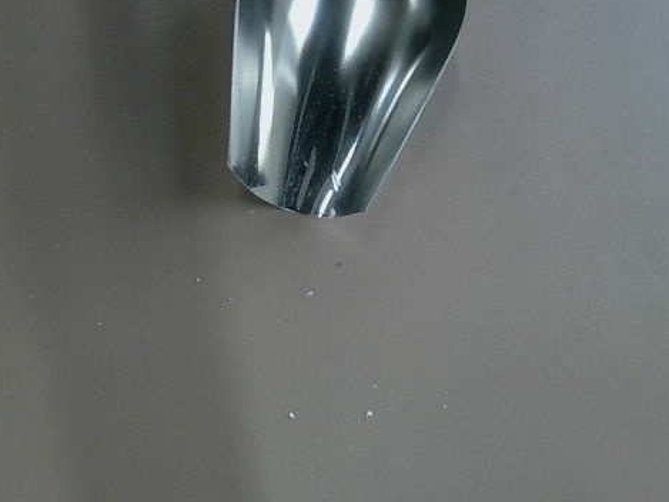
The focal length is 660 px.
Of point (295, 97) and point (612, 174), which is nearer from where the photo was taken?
point (295, 97)

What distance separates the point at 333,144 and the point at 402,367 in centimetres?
11.8

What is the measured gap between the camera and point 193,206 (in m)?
0.325

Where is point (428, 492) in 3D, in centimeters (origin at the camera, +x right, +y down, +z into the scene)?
(4.8, 12.4, 34.1)

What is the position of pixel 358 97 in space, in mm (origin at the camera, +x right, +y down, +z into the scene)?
(11, -70, 299)

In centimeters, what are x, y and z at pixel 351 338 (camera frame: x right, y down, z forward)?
(0.9, 4.4, 33.3)

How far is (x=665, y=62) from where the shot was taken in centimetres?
32.4

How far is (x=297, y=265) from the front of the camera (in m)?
0.329

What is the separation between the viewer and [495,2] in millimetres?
320

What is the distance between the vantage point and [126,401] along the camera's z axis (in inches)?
13.12

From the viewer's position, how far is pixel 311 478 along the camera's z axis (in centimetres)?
33.9

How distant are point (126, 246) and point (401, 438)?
0.558 ft

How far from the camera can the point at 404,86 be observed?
295 millimetres

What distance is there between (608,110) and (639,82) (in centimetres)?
2.0

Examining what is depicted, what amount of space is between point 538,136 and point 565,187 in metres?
0.029

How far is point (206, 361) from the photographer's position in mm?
332

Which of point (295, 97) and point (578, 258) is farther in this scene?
point (578, 258)

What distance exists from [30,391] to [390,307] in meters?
0.188

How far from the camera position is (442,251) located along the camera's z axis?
0.330m

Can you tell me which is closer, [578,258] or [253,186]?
[253,186]

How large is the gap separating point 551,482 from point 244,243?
19.9 centimetres
